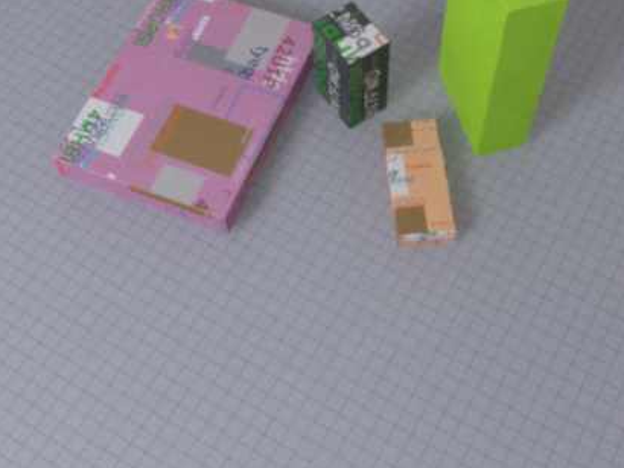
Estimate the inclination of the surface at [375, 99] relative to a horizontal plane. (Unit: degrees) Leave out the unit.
90
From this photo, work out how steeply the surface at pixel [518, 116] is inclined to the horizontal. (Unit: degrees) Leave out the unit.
90
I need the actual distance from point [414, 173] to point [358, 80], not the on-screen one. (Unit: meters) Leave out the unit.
0.071
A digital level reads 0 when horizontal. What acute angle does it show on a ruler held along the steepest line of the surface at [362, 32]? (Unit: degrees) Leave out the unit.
0
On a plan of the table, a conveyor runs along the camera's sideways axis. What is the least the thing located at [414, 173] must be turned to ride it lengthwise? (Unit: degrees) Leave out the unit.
85
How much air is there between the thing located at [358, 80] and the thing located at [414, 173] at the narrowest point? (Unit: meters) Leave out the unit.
0.016
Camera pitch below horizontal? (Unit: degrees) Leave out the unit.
63
